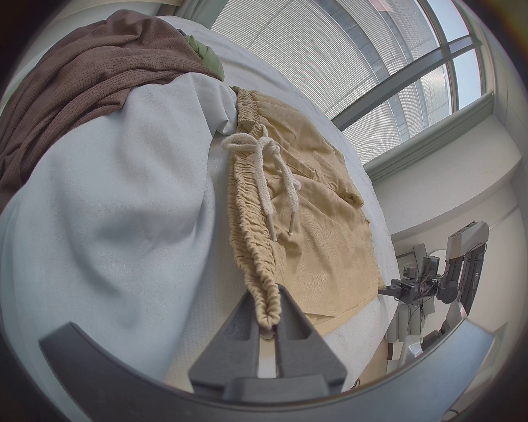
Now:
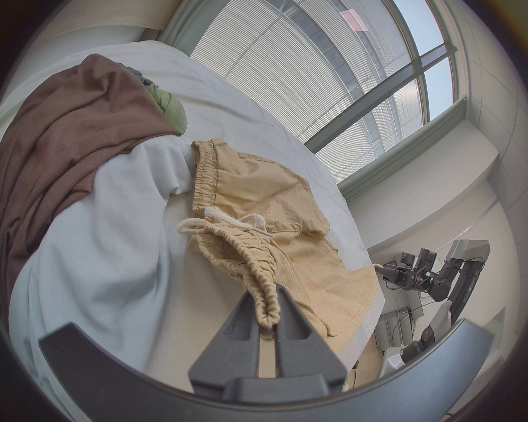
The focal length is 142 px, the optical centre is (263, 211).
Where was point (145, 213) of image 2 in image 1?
[192, 136]
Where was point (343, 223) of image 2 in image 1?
[371, 203]
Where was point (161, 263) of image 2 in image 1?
[205, 202]
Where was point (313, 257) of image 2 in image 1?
[352, 227]
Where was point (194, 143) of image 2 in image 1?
[236, 89]
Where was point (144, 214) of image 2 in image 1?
[190, 136]
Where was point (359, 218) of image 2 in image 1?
[382, 203]
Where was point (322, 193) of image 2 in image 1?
[352, 169]
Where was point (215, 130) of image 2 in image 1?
[250, 88]
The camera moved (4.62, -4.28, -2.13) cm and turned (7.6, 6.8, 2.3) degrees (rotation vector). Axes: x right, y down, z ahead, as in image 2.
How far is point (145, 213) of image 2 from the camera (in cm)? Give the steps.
Match in image 1: (192, 136)
Lens distortion: too large to triangulate
Estimated depth ~ 11.0 cm
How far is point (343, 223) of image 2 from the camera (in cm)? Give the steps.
Match in image 1: (371, 203)
Lens distortion: too large to triangulate
Estimated depth ~ 73.6 cm
